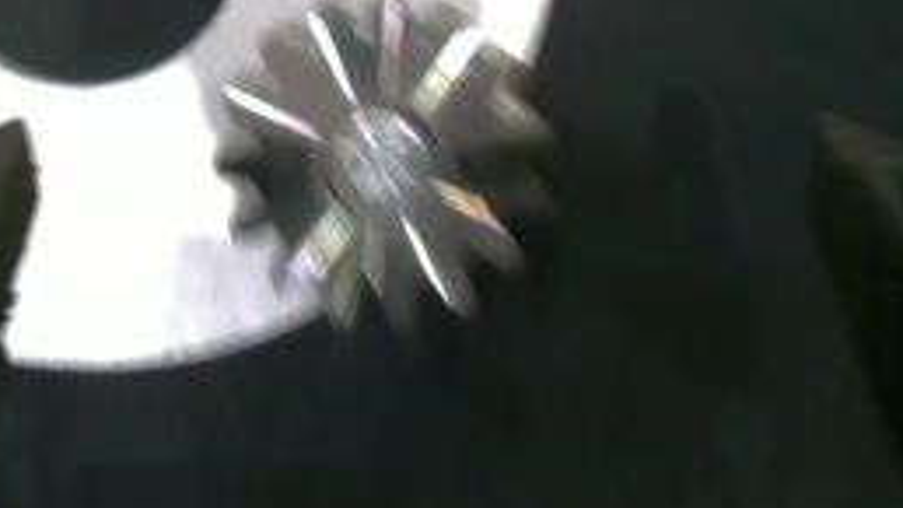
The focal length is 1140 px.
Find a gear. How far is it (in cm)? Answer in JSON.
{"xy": [390, 138], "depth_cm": 14.6}
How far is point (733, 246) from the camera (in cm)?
17.8
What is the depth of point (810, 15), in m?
0.17
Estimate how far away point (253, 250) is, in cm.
17.3
